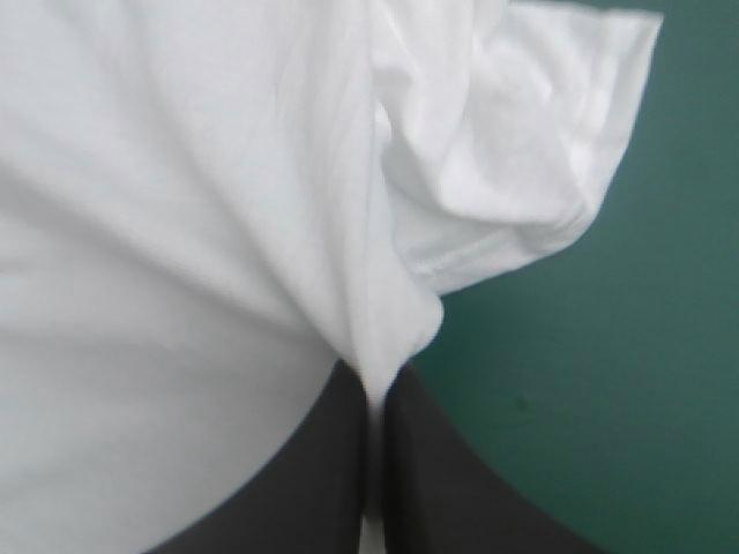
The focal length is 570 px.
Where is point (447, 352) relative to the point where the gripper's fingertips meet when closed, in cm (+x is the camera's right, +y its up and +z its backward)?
(3.0, -0.8, -10.0)

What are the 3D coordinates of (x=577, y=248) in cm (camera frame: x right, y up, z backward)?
(7.9, 0.0, -21.5)

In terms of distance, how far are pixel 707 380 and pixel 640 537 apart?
6.7 cm

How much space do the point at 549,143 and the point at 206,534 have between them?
0.182m

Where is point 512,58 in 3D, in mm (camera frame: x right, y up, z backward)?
(53, 71, -213)

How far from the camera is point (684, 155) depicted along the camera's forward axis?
0.209m

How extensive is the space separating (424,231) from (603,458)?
0.371ft

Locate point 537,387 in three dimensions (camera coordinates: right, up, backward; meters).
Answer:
(0.066, -0.053, -0.222)

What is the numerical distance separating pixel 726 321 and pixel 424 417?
17.4cm

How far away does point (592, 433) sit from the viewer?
222 millimetres

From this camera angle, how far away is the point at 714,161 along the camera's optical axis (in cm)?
20.8

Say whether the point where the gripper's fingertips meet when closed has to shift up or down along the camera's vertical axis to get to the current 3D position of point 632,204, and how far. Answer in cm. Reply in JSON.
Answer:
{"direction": "up", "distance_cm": 4.9}

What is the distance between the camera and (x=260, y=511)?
6.7cm

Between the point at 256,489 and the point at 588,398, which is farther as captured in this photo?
the point at 588,398

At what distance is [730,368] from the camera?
8.51 inches

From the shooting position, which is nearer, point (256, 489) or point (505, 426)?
point (256, 489)

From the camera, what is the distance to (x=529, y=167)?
0.207m

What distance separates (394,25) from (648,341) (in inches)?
5.95

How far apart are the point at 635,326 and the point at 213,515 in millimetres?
192

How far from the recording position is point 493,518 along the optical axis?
66mm

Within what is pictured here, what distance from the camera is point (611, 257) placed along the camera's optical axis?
0.215 metres

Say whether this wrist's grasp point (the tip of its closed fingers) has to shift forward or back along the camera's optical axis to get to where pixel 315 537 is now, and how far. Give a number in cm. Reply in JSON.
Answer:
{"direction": "back", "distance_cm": 6.1}

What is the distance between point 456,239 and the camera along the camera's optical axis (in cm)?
21.1

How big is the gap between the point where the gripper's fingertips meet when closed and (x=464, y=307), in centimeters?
10.5

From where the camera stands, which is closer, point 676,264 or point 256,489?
point 256,489
